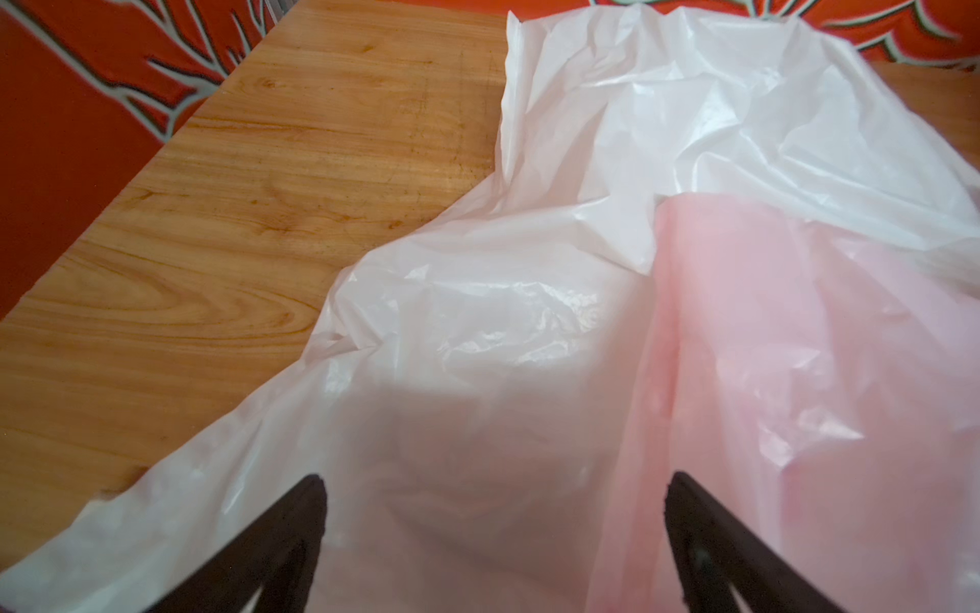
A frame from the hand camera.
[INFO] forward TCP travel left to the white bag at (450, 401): 2.1 inches
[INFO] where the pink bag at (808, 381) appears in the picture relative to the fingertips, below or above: above
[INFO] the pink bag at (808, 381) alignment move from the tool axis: 3.6 inches to the right; 0.8 inches up
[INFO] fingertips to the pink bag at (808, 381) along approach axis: 0.7 inches
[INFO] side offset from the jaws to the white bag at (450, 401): 0.8 inches to the left
